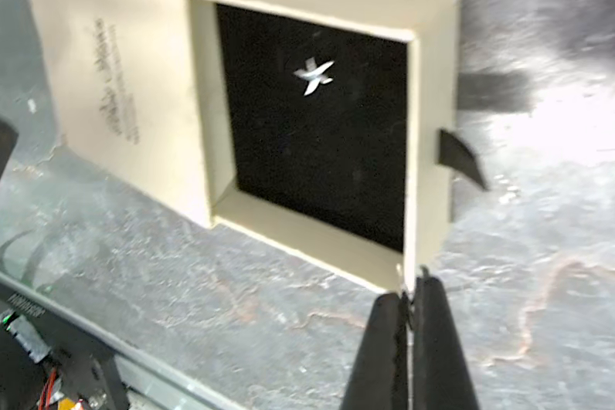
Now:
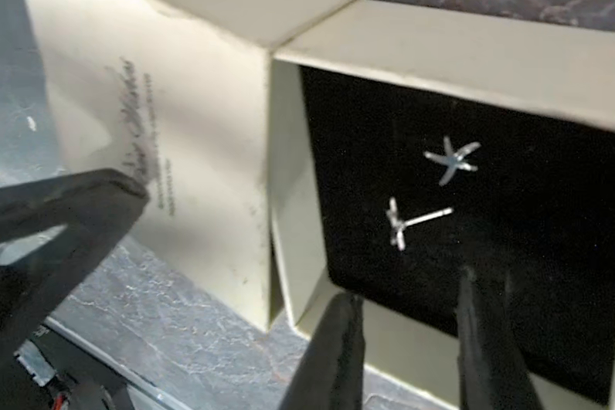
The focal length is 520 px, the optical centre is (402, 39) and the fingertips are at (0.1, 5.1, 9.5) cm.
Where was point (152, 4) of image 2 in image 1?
out of view
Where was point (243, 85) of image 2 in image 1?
[172, 18]
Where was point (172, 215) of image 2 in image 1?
[137, 143]
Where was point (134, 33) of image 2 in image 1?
out of view
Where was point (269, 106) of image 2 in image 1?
[189, 32]
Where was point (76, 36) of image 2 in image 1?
[61, 6]
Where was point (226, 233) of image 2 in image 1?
[169, 145]
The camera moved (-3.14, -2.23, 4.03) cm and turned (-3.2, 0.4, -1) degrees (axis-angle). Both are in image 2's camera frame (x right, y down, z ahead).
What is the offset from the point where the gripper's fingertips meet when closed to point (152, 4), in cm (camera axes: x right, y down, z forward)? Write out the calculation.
Match in image 1: out of view, so can't triangulate
Depth by eye ≈ 10.8 cm
Right of the camera = (x - centre x) × depth / focal length = (152 - 402) × 10.8 / 520 = -5.2 cm
Down from the camera = (y - centre y) × depth / focal length = (4 - 39) × 10.8 / 520 = -0.7 cm
From the fingertips = (right, down, depth) - fingertips = (-5.2, -0.7, 10.8) - (0.1, 5.1, 9.5) = (-5.3, -5.8, 1.3) cm
Between the fingers? no
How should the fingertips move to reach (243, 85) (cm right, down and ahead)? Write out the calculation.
Match in image 1: (172, 18)
Lens distortion: small
Corrected for the turn = (172, 18) rotated by (3.2, -0.4, 1) degrees = (167, -15)
Disparity in y = -15 - 85 = -100 px
Pixels from centre = -15 - 39 = -54 px
Depth = (focal length × move down - pixels from centre × move ahead) / disparity = (520 × (-2.23) - (-54) × 4.03) / (-100) = (-1159.6 - (-217.62)) / (-100) = -941.98 / (-100) = 9.4 cm
Right of the camera = (x - centre x) × depth / focal length = (243 - 402) × 9.4 / 520 = -2.9 cm
Down from the camera = (y - centre y) × depth / focal length = (85 - 39) × 9.4 / 520 = 0.8 cm
From the fingertips = (right, down, depth) - fingertips = (-2.9, 0.8, 9.4) - (0.1, 5.1, 9.5) = (-3.0, -4.3, -0.1) cm
Between the fingers? no
